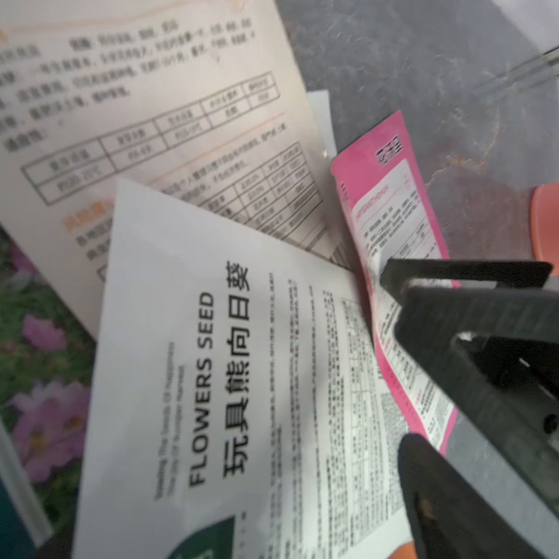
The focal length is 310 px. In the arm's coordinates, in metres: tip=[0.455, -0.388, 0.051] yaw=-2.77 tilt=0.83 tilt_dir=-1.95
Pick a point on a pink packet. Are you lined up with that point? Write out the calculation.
Pink packet: pixel (388, 210)
Going straight down, the gripper lands at: (268, 446)
Offset right in the picture ≈ 0.084 m
Offset up in the picture ≈ 0.090 m
Picture right, in the arm's axes = (cos(yaw), sin(yaw)) = (cos(-2.77), sin(-2.77)) = (-0.932, -0.363)
Picture up, in the arm's axes = (-sin(yaw), cos(yaw)) = (0.363, -0.932)
Move = offset right × picture right + offset up × picture up = 0.084 × (-0.932, -0.363) + 0.090 × (0.363, -0.932) = (-0.046, -0.114) m
New position = tip + move = (0.455, -0.388) + (-0.046, -0.114) = (0.409, -0.502) m
Length of the move = √((-0.046)² + (-0.114)²) = 0.123 m
Lined up (within 0.02 m)? 0.123 ≥ 0.02, so no
